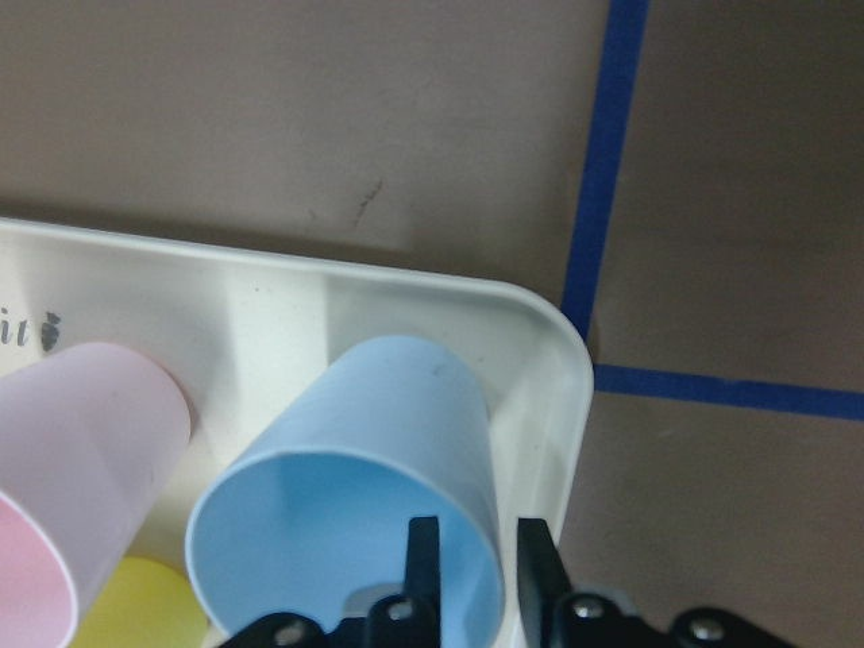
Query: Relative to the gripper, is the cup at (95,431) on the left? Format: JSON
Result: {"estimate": true}
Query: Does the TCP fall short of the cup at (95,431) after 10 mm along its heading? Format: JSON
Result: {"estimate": true}
